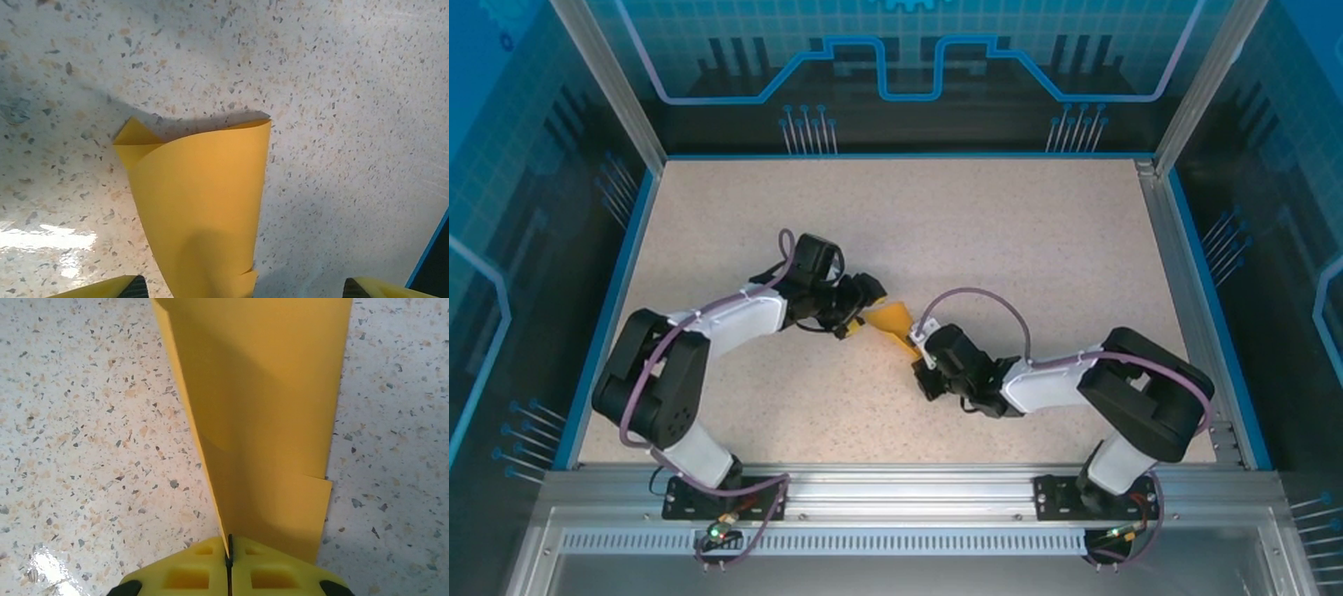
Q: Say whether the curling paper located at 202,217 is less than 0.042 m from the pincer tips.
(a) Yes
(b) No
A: b
